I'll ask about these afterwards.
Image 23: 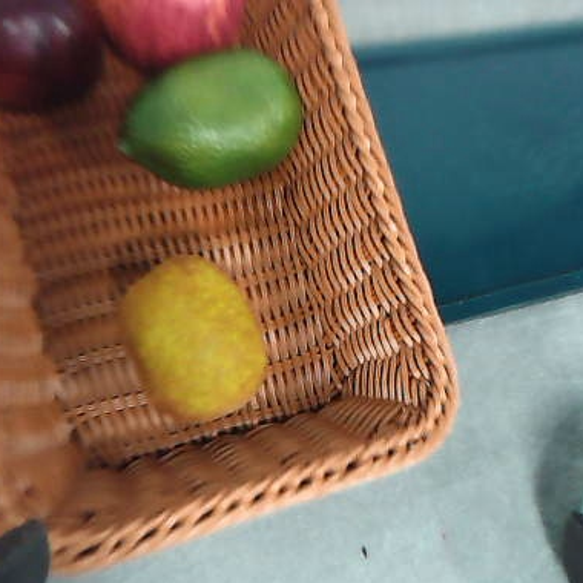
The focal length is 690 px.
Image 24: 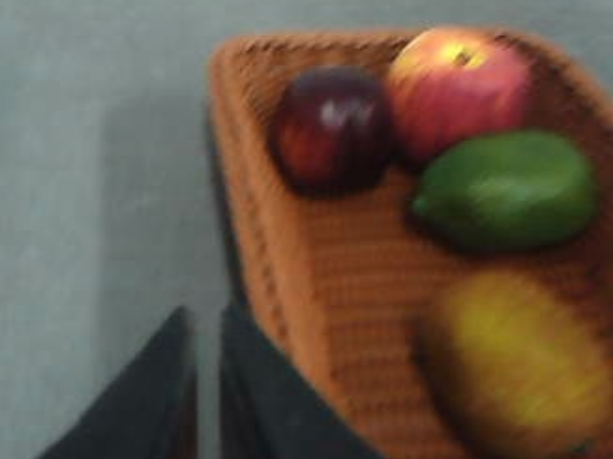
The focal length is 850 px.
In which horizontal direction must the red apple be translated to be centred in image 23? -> right
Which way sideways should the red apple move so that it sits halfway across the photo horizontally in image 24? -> left
